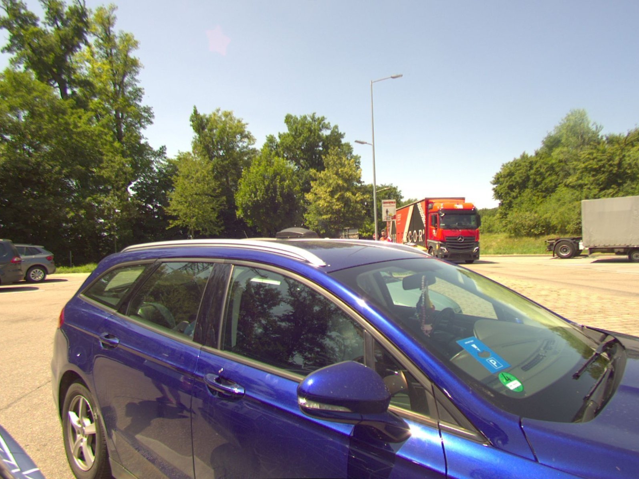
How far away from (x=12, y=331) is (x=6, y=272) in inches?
305

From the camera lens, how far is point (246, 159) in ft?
197

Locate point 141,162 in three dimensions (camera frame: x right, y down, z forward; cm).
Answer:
(-1759, -737, 3903)

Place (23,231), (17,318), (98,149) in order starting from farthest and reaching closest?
1. (98,149)
2. (23,231)
3. (17,318)

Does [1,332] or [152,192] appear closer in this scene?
[1,332]

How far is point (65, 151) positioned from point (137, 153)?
11216 mm

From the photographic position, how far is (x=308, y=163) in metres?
71.1

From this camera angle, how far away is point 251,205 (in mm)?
34198

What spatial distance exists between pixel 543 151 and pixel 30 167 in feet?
196

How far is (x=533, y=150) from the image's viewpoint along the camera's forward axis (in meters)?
49.7

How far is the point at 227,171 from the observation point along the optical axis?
151ft

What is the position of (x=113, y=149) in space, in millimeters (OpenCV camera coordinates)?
(-16213, -6894, 31105)

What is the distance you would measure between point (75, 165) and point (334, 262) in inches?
1112

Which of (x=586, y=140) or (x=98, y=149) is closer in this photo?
(x=98, y=149)

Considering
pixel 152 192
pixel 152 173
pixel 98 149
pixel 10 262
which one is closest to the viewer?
pixel 10 262

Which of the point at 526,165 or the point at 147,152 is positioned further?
the point at 526,165

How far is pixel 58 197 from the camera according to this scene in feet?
85.0

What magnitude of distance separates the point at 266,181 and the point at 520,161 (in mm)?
32107

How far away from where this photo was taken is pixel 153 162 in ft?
140

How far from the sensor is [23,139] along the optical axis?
1002 inches

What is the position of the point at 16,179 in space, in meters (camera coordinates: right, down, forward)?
(-18.49, -3.53, 24.07)

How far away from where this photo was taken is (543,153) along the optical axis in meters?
49.8

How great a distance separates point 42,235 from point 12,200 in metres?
3.34
